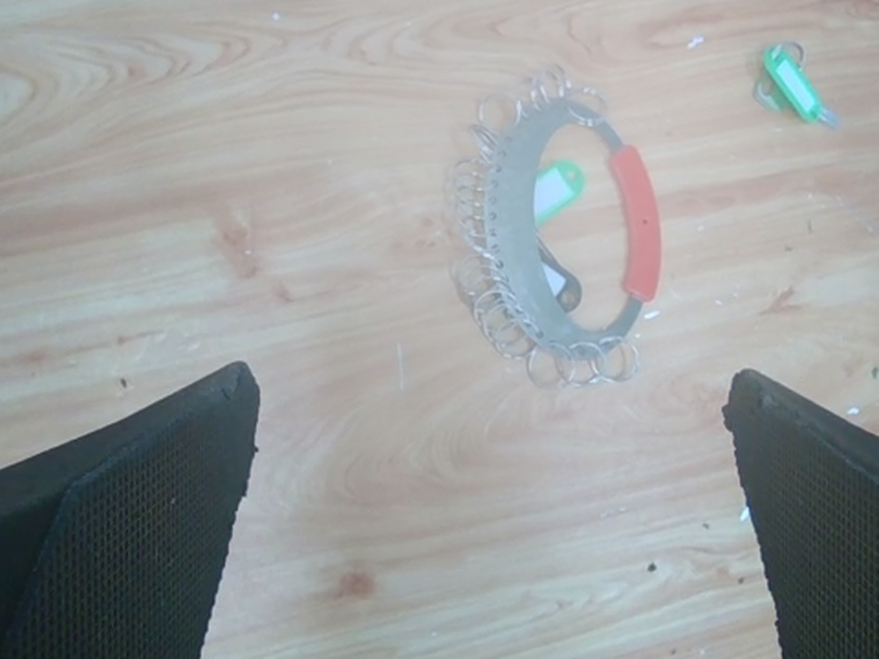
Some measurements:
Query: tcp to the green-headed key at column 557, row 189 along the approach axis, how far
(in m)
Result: About 0.216 metres
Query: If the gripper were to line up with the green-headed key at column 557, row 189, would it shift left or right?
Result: Right
